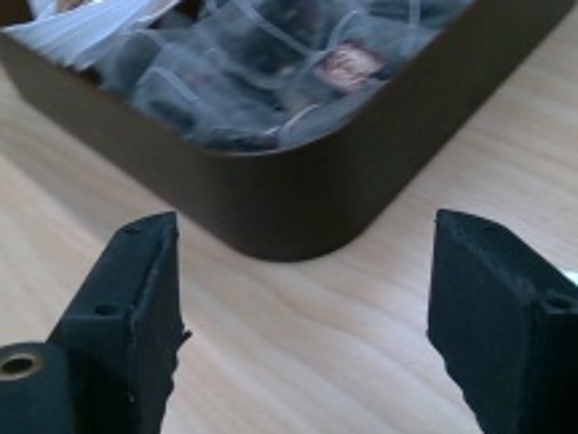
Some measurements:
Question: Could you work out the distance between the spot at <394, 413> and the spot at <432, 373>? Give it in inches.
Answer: 0.7

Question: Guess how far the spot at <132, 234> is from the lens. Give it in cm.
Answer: 9.4

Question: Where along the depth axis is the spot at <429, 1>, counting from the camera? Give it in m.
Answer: 0.235

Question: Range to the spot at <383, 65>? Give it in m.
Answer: 0.221

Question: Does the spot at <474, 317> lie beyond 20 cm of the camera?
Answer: no

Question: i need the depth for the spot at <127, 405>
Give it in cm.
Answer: 7.2

